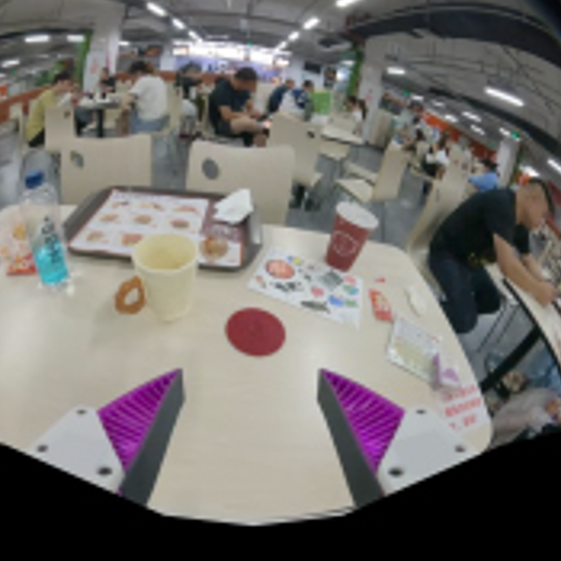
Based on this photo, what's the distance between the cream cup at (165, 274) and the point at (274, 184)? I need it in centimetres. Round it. Measured in 3D, the distance from the cream cup at (165, 274) to the point at (274, 184) is 63 cm.
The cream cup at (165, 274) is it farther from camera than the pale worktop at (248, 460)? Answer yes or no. yes
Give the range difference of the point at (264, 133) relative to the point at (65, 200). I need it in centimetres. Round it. Along the optical axis, the point at (264, 133) is offset behind the point at (65, 200) by 164 cm.
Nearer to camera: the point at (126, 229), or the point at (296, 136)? In the comparison between the point at (126, 229) and the point at (296, 136), the closer to the camera is the point at (126, 229).
